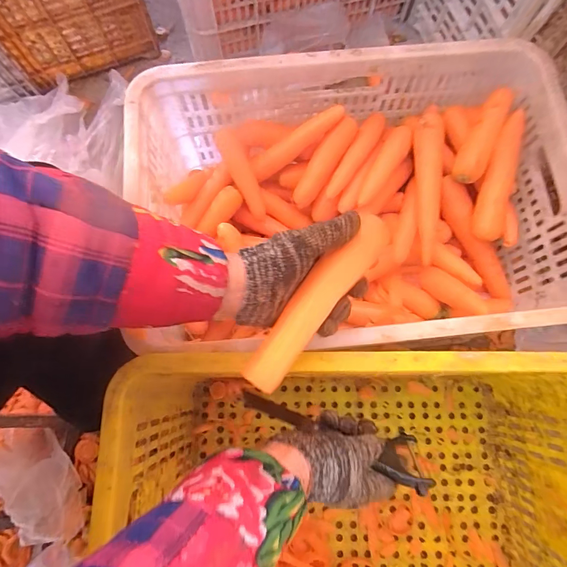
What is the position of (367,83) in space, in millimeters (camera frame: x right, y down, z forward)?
(115, -273, 508)

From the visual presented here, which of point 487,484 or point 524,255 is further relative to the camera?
point 487,484

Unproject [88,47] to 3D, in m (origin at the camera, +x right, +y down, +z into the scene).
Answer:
(-0.388, -0.468, 0.738)

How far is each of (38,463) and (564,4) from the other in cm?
98.5

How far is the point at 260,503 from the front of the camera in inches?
10.47

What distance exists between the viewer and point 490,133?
497 mm

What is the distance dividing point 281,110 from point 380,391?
0.472m

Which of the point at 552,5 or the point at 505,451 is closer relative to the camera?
the point at 552,5

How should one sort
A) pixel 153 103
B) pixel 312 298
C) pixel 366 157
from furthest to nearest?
pixel 366 157 → pixel 153 103 → pixel 312 298

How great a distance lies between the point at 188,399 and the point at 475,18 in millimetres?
792

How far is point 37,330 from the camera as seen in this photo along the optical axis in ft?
0.807

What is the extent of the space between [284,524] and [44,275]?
0.233m

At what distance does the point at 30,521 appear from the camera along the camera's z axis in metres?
0.520

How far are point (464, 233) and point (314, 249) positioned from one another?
0.355 metres

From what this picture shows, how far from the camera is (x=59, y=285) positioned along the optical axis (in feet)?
0.741

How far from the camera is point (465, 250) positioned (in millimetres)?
559

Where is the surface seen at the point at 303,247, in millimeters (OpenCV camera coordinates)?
(16, -28, 290)

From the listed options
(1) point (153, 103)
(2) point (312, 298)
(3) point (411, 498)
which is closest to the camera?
(2) point (312, 298)

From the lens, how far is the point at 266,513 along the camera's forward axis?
0.263 meters

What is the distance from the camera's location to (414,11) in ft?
2.577

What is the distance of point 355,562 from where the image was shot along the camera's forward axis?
564 millimetres

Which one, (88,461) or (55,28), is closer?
(88,461)

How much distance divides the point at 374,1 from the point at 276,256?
2.545 ft
